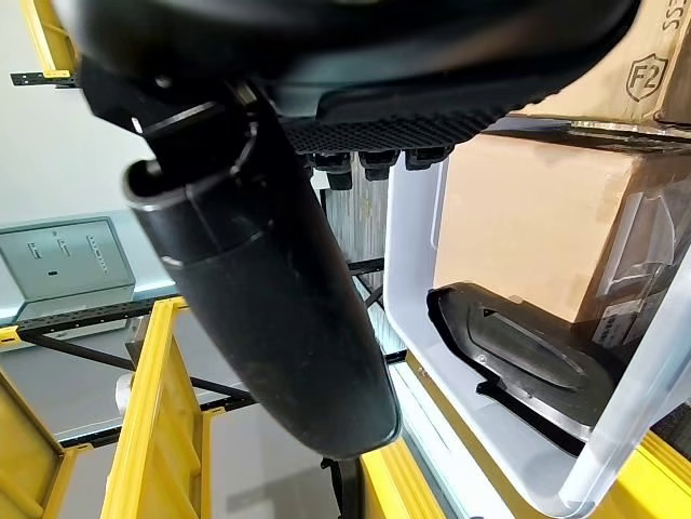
Could you check if pixel [608, 314] is closer to the camera than 10 cm? no
please estimate depth for pixel [525, 244]
[cm] No need to be exact. approximately 38 cm
What distance separates pixel [618, 98] from pixel [197, 313]? [cm] No need to be exact. approximately 33 cm
Is pixel [498, 282] located more distant from the camera compared to pixel [618, 98]? yes
Does pixel [337, 346] sit beyond the 4.2 cm mark from the camera? yes
What distance separates pixel [677, 490] from the camera? [cm] No need to be exact. approximately 45 cm
Give me the depth of pixel [197, 313]. [cm] No need to be exact. approximately 6 cm
Calculate the distance from pixel [525, 244] to pixel [608, 314]. [cm] No need to be exact. approximately 11 cm
